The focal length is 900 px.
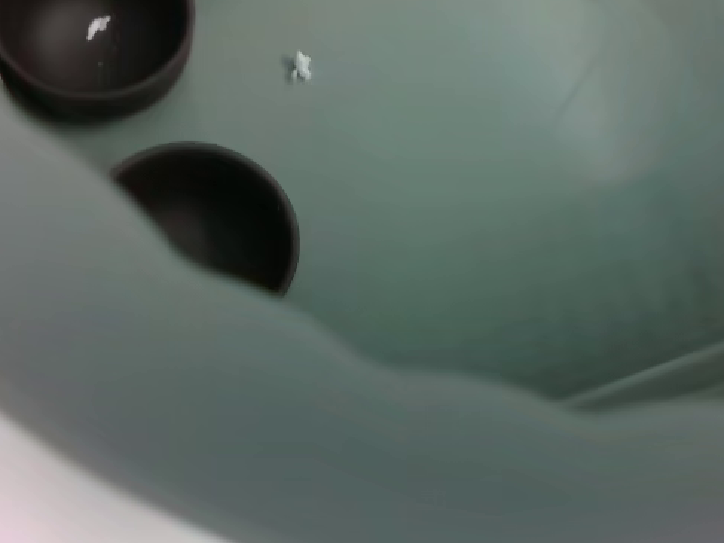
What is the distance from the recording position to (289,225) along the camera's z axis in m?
0.216

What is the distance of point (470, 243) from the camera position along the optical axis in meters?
0.251

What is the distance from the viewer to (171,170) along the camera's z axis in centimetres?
22.3

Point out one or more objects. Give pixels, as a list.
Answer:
- bin wall (379, 467)

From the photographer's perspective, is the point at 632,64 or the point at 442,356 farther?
the point at 632,64

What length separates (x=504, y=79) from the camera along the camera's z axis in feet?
0.879

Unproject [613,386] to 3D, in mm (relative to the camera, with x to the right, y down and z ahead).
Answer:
(69, 31, 245)

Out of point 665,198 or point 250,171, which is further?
point 665,198

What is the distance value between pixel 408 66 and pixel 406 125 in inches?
0.73

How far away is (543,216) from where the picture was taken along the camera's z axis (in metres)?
0.257

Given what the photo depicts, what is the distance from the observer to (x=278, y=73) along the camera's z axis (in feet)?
0.837

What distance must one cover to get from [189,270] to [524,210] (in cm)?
9.5

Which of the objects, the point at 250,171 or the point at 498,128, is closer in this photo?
the point at 250,171

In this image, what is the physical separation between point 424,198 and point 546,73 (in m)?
0.057

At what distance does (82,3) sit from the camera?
24.6cm

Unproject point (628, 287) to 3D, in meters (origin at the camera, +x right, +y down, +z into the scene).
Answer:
(0.076, 0.005, 0.256)

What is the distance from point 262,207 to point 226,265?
2.0cm

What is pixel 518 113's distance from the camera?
0.265 metres
